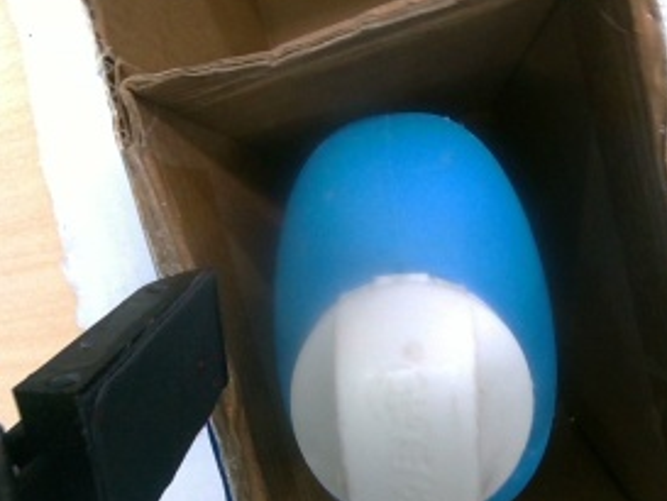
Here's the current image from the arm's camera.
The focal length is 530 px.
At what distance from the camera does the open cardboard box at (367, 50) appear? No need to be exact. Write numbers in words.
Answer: eleven centimetres
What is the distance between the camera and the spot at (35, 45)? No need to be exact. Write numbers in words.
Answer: twenty-nine centimetres
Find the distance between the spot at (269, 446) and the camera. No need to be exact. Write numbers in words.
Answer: twelve centimetres
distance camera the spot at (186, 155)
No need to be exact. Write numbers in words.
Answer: twelve centimetres
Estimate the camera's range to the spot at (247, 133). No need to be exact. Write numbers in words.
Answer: fifteen centimetres
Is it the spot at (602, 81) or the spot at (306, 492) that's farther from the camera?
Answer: the spot at (306, 492)
